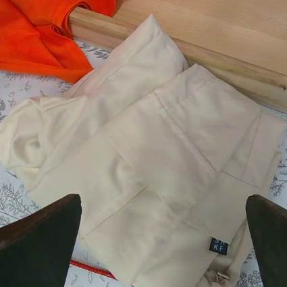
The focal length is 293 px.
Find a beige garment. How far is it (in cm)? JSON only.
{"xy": [159, 156], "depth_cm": 28.6}
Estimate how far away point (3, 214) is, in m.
0.349
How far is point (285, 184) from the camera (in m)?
0.345
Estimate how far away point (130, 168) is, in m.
0.288
